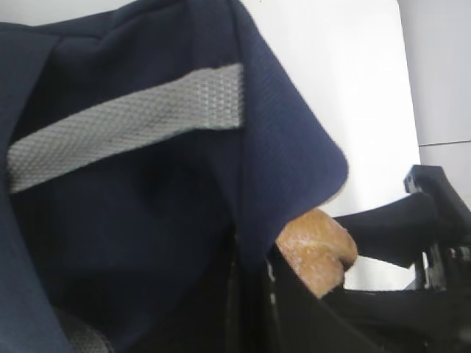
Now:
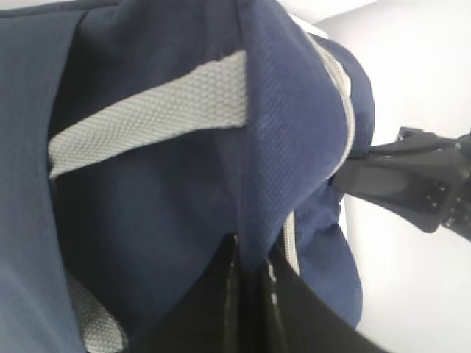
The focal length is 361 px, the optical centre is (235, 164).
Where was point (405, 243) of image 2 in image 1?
out of view
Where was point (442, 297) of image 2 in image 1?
out of view
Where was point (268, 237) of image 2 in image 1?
moved
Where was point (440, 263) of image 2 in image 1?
out of view
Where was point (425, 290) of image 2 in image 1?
out of view
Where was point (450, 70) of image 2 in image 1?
out of view
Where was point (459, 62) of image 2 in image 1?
out of view
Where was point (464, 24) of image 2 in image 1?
out of view
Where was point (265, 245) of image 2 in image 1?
on the gripper
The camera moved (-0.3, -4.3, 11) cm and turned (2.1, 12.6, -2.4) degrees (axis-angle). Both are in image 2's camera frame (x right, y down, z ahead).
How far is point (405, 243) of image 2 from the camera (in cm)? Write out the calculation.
Match in image 1: out of view, so can't triangulate
Estimated depth ≈ 66.3 cm
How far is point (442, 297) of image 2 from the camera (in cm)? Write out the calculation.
Match in image 1: out of view, so can't triangulate
Estimated depth ≈ 63.8 cm
